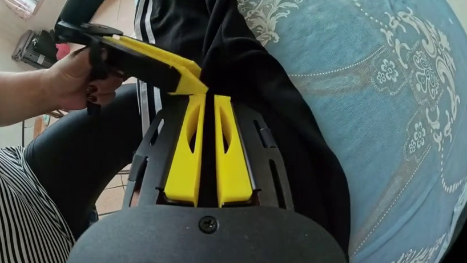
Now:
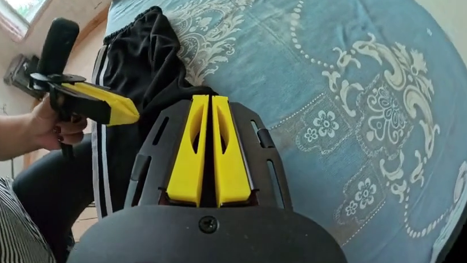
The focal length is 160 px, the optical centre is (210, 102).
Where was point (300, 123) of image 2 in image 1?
[372, 67]
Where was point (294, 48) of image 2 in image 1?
[355, 5]
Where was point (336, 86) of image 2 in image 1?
[392, 42]
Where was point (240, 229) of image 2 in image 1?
on the gripper
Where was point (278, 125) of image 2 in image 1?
[356, 66]
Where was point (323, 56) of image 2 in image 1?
[378, 16]
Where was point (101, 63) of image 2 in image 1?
[145, 8]
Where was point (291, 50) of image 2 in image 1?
[353, 6]
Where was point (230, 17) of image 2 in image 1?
out of view
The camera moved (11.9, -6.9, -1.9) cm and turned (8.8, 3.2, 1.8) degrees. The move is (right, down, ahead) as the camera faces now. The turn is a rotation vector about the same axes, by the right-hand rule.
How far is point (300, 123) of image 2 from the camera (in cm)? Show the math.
Same point in image 1: (372, 67)
Lens distortion: too large to triangulate
Depth by eye ≈ 21.9 cm
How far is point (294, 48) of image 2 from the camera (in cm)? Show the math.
Same point in image 1: (355, 5)
Lens distortion: too large to triangulate
Depth by eye ≈ 27.4 cm
